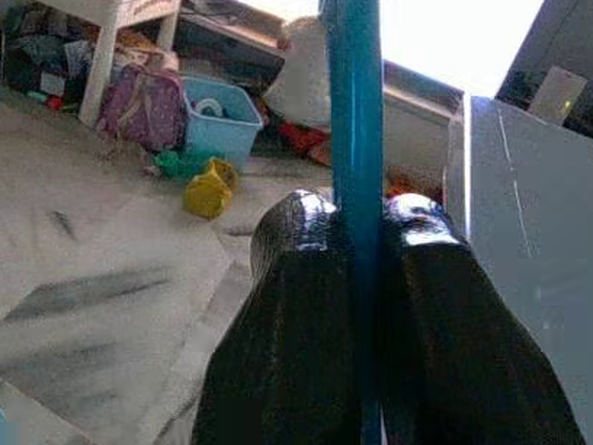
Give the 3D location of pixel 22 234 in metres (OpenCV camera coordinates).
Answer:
(-0.595, 0.026, 1.287)

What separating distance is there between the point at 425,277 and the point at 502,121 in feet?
1.93

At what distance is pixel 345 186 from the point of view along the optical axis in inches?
3.36

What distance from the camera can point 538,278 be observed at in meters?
0.33

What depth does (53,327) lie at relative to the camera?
111.2cm

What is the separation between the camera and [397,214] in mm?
82

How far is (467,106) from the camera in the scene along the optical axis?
0.60 metres

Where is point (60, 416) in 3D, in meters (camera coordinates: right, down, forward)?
(-0.381, 0.313, 0.973)

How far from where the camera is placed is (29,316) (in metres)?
1.12

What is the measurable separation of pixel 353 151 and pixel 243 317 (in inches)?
1.14

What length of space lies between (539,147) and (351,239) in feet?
1.79

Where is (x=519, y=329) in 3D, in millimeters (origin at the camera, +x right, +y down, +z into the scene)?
(26, 12, 67)

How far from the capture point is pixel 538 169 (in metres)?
0.50

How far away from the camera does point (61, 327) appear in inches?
44.04

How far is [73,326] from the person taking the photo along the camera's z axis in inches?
44.51

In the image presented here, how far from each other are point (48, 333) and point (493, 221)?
94.9 centimetres
